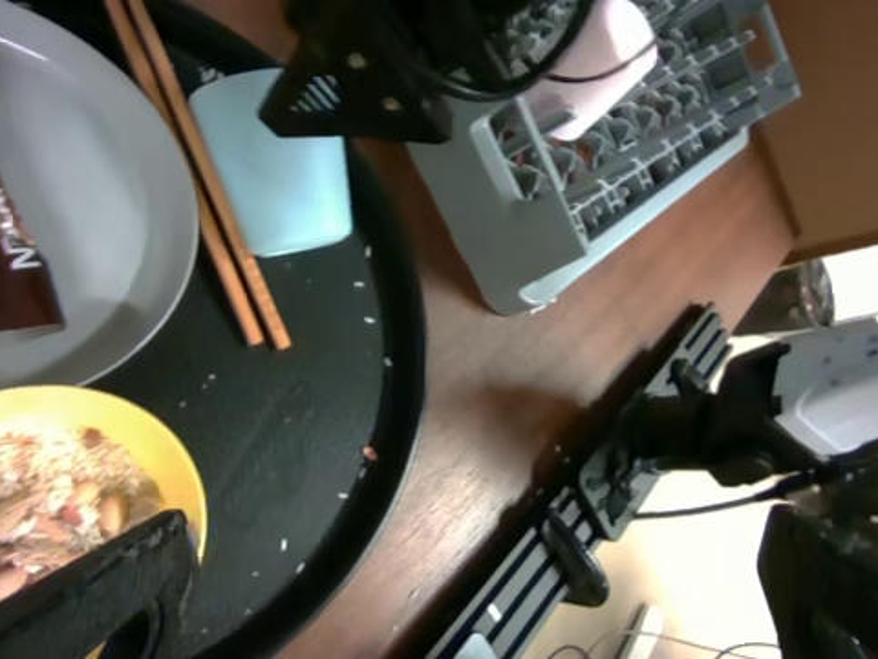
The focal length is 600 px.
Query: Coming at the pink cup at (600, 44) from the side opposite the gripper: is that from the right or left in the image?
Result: right
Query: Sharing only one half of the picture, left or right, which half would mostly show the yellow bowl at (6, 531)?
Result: left
